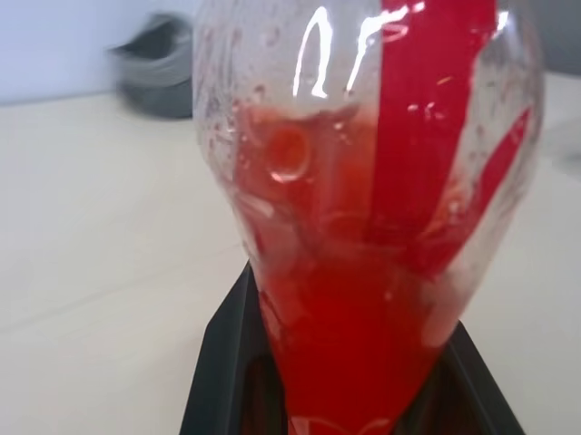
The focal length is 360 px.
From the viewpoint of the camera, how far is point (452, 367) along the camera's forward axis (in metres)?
0.06

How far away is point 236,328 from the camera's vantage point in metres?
0.06

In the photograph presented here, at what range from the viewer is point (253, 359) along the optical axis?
6.0 centimetres

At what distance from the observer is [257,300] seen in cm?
6.9

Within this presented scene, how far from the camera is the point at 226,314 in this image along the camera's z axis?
0.07 metres

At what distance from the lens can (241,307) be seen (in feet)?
0.22
